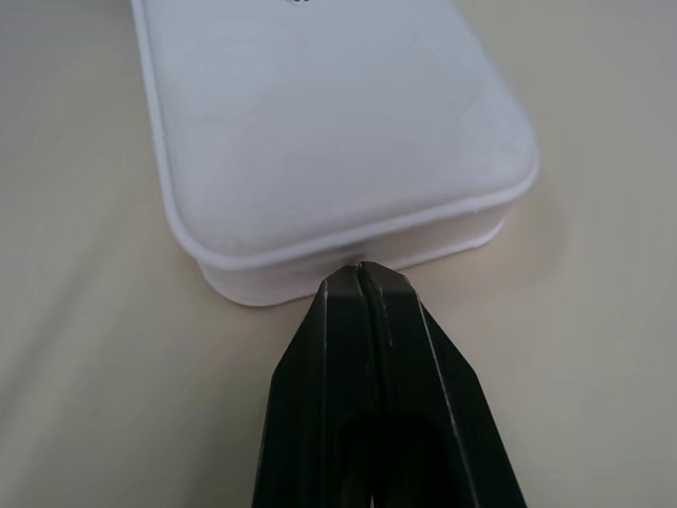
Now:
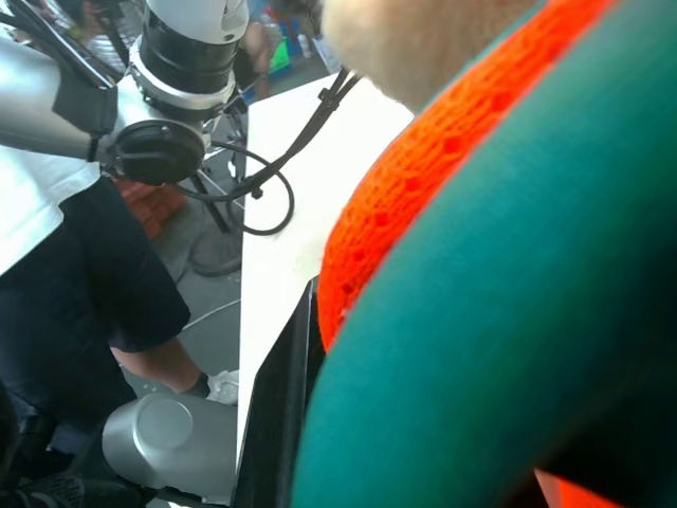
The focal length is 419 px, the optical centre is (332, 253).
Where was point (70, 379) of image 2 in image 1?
out of view
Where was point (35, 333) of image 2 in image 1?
out of view
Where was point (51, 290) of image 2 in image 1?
out of view
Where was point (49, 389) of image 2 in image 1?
out of view
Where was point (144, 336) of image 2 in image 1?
out of view
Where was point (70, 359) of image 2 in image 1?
out of view
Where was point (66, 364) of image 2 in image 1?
out of view
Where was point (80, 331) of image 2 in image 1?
out of view
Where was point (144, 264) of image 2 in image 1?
out of view
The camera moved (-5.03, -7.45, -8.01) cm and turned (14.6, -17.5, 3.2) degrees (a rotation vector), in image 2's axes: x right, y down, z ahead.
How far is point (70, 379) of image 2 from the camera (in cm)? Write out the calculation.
Same point in image 1: out of view, so can't triangulate
Depth by eye: about 58.7 cm
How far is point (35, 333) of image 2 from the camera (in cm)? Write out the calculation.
Same point in image 1: out of view, so can't triangulate
Depth by eye: about 54.3 cm
